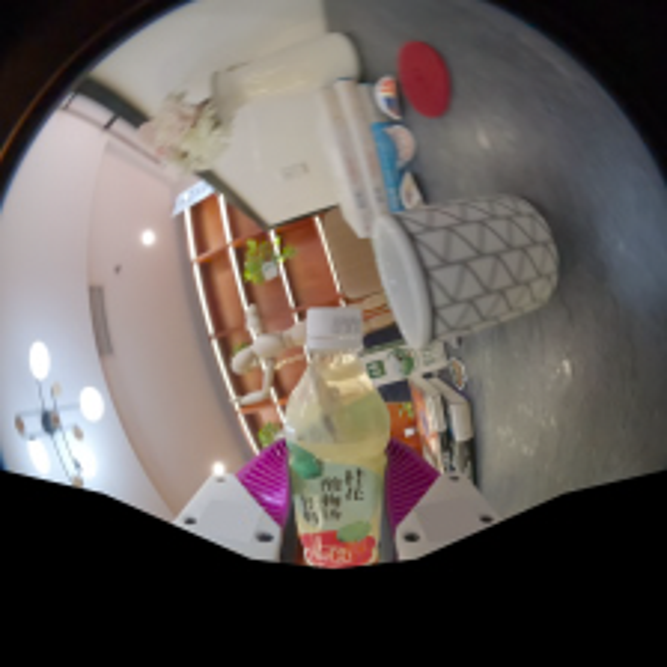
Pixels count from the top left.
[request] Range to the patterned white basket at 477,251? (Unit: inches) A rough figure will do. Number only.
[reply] 4
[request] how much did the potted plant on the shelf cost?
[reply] Can't tell, the plant's price isn't shown in the photo.
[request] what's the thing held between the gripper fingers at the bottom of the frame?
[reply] It's a plastic drink bottle with a label and a cap.
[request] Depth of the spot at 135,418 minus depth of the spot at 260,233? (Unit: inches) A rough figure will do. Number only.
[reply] -35
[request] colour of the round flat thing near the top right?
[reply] red
